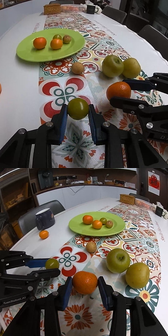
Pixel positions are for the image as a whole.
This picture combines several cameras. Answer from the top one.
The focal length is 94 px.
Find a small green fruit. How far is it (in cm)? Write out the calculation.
Location: (77, 108)
Endpoints: (78, 97), (78, 120)
Span in the image = 120 − 97 = 23 px
Real span ≈ 2.8 cm
Depth = focal length × real span / span in the image = 94 × 2.8 / 23 = 11.4 cm
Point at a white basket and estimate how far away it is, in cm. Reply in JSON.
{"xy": [72, 8], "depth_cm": 69.2}
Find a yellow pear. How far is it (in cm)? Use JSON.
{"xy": [131, 68], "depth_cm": 17.7}
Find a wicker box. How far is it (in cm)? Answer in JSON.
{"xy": [52, 9], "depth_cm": 62.9}
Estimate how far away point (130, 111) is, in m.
0.097
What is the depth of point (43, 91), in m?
0.172
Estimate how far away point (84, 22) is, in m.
0.469
